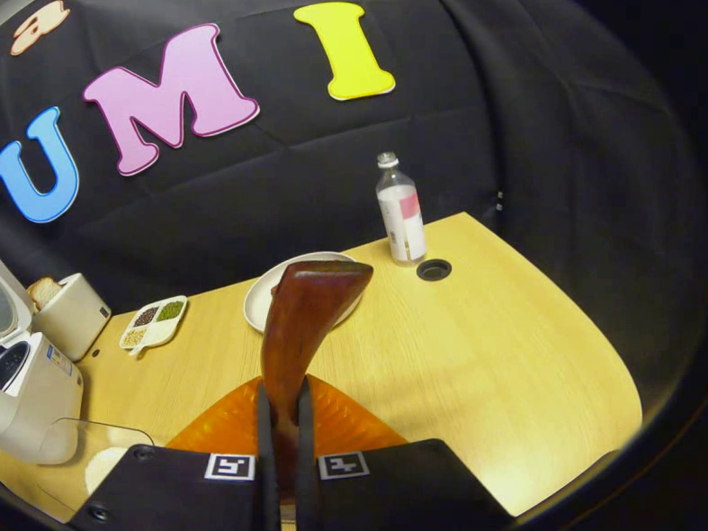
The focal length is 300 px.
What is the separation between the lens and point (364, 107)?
0.525 meters

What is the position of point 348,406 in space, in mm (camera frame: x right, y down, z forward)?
(1, 67, 108)

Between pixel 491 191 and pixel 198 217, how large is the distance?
757 millimetres

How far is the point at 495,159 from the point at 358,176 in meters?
0.396

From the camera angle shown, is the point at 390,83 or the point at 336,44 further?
the point at 390,83

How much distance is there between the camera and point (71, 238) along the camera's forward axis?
47.8 centimetres

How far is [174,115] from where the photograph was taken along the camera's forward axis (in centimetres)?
42.8

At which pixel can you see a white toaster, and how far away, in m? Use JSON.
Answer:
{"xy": [69, 315], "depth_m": 0.401}

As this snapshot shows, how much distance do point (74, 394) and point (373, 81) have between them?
0.895 meters

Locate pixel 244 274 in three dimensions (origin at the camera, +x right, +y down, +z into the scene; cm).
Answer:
(-26.7, 2.6, 66.9)

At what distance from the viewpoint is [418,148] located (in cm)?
60.1

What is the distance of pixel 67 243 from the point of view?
47.8 centimetres

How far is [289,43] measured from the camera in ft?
1.341

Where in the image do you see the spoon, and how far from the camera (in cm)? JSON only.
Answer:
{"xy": [303, 324], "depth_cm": 9.4}

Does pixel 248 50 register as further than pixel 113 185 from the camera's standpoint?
No

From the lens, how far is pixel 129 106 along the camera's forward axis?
14.91 inches

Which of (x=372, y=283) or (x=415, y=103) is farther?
(x=415, y=103)

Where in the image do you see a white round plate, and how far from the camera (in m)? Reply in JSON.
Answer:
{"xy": [258, 296], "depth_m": 0.472}

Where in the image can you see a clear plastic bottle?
(401, 211)

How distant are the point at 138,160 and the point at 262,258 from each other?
395 mm

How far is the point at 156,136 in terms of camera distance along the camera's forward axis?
44.0 cm
